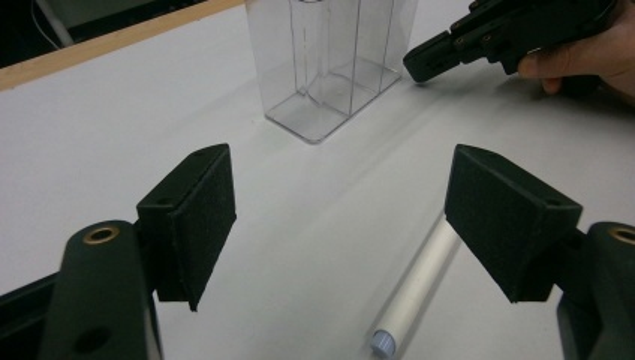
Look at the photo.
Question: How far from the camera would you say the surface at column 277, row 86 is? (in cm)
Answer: Approximately 22.9 centimeters

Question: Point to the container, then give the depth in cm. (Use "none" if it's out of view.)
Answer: column 330, row 68, 20.7 centimeters

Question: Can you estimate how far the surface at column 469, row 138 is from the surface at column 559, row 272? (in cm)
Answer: Approximately 18.6 centimeters

